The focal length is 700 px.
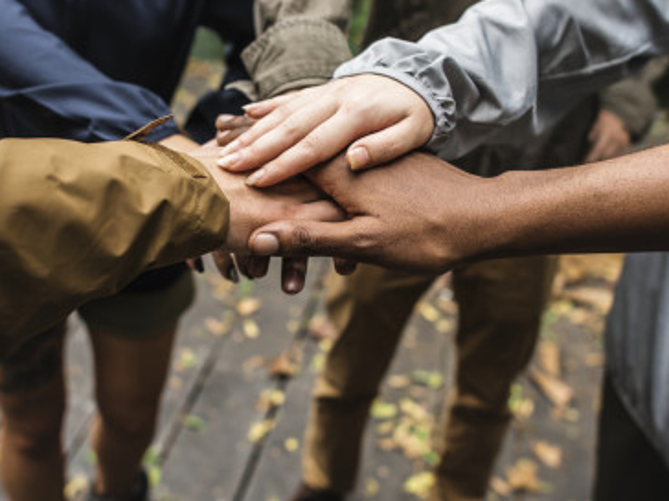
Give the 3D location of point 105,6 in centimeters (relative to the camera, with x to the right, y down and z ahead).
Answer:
(-58, -62, 172)

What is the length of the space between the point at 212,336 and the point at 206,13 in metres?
1.97

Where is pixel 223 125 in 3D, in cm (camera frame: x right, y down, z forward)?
(-28, -31, 171)

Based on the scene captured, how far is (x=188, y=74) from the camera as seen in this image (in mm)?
5988

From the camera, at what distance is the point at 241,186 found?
62.8 inches

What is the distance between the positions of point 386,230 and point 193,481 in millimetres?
1809

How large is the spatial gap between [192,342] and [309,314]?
2.14 feet

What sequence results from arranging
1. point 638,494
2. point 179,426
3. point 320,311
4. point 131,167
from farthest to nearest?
point 320,311, point 179,426, point 638,494, point 131,167

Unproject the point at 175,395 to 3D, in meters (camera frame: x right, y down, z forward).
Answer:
(-0.74, 0.67, 3.21)

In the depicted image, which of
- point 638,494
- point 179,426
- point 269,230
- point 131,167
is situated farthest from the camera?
point 179,426

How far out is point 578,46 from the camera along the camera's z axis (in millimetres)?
1689

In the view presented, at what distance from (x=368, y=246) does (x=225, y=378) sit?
199 cm

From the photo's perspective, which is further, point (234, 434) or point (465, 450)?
point (234, 434)

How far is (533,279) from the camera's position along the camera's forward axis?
7.25ft

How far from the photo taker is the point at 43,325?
46.9 inches

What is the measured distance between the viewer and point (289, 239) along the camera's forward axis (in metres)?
1.54

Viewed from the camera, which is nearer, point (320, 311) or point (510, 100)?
point (510, 100)

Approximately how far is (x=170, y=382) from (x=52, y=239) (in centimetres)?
230

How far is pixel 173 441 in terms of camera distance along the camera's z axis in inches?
119

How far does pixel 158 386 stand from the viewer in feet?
7.45

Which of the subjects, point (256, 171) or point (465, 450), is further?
point (465, 450)

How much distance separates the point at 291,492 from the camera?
2884 millimetres

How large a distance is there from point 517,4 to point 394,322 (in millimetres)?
1150
